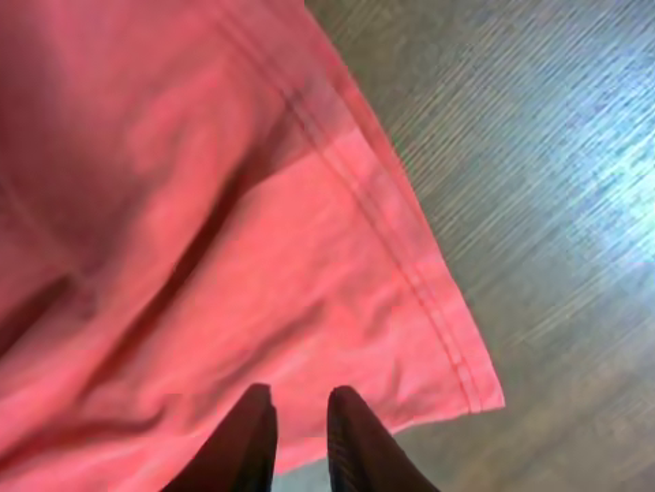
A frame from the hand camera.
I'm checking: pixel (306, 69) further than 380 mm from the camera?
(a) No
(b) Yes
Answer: (a) No
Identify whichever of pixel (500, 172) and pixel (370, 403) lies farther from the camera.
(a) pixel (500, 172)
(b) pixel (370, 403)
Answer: (b) pixel (370, 403)
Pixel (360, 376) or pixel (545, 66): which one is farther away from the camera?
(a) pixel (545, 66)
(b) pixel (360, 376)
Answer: (b) pixel (360, 376)
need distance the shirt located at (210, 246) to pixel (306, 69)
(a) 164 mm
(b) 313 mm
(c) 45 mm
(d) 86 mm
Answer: (d) 86 mm
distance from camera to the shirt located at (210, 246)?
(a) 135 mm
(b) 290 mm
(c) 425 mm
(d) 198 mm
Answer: (d) 198 mm
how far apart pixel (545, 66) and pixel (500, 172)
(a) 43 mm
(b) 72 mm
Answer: (a) 43 mm
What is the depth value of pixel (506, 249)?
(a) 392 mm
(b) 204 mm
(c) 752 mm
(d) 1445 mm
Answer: (b) 204 mm
